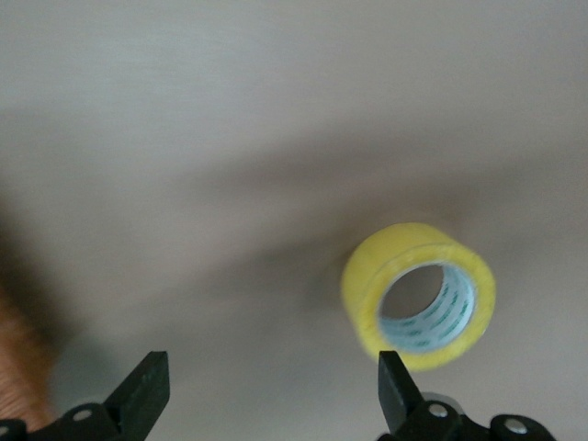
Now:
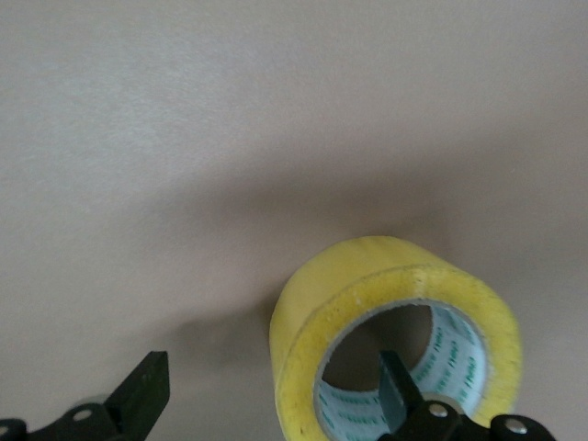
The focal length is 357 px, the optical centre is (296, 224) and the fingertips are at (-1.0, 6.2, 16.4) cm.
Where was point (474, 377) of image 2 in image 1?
[465, 312]
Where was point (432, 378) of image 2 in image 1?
[439, 313]
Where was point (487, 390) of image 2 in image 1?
[471, 320]
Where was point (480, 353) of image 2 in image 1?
[471, 298]
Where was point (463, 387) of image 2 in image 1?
[457, 318]
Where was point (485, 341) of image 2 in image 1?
[475, 291]
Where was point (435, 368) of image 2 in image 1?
[440, 308]
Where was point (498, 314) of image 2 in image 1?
[485, 276]
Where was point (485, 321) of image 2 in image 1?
[477, 279]
